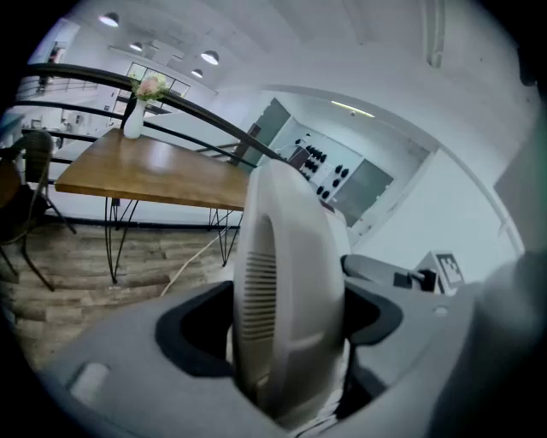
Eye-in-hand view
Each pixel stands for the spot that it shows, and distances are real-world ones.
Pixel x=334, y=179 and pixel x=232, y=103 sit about 3.8 m from each other.
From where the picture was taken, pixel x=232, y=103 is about 2.9 m away.
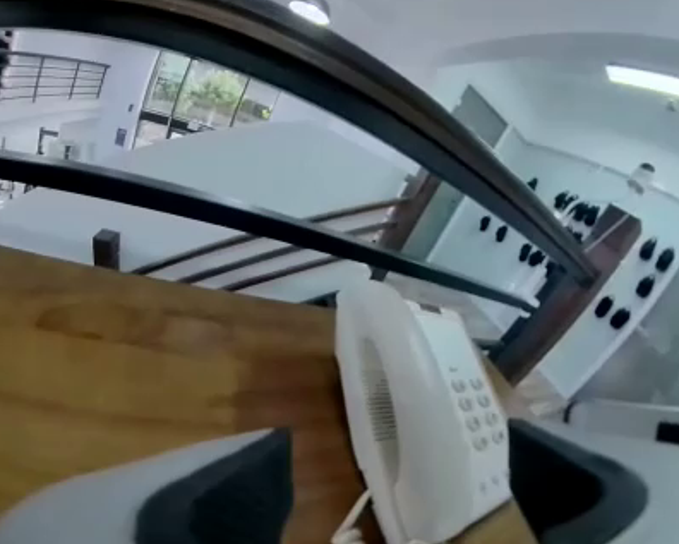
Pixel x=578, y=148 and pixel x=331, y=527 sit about 4.5 m from each other.
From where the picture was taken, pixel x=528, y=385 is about 2.3 m away.
